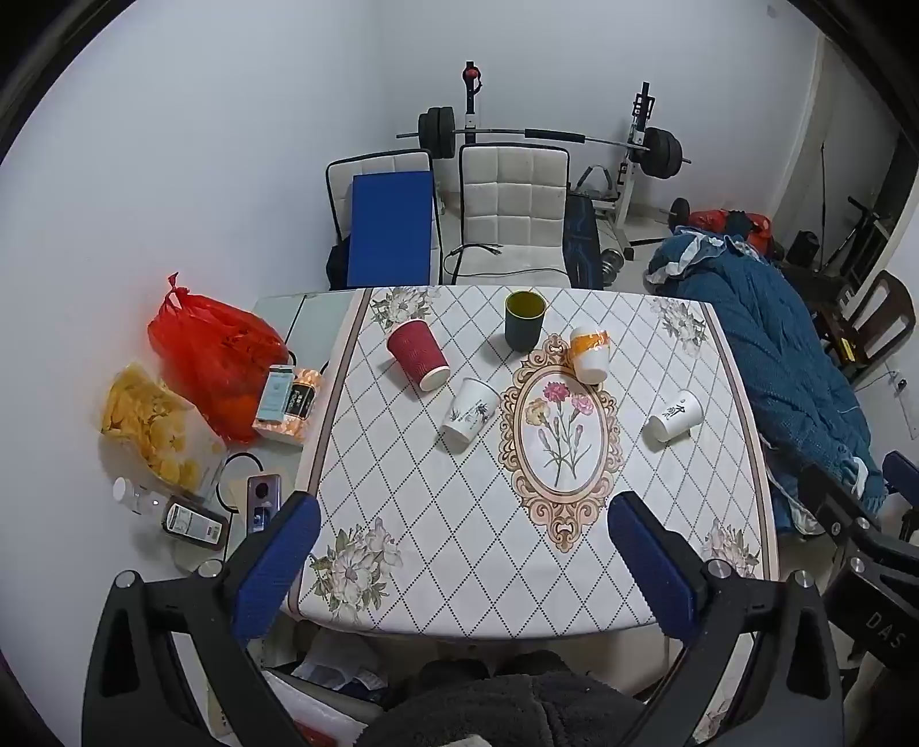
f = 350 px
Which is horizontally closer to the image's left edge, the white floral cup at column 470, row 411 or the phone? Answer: the phone
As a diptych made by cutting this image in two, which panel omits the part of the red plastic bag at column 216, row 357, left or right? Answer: right
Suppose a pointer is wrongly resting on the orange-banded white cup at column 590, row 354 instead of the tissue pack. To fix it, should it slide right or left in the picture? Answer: left
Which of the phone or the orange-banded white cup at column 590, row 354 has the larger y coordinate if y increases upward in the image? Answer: the orange-banded white cup
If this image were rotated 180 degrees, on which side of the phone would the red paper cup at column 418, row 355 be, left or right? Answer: left
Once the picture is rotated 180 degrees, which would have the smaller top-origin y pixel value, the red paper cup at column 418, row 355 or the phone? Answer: the phone
